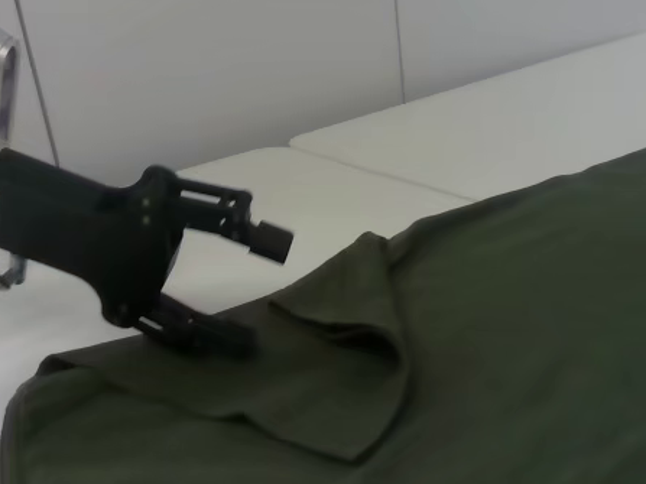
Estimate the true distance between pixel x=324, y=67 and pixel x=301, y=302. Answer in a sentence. It comes to 0.470 m.
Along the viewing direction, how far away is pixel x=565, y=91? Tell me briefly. Estimated at 0.919 m.
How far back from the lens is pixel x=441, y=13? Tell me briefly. Somewhere near 0.974 m.
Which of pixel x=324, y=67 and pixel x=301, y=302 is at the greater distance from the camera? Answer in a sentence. My answer is pixel x=324, y=67.
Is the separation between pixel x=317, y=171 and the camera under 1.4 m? yes
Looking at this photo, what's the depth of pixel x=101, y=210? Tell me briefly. Depth: 0.424 m.
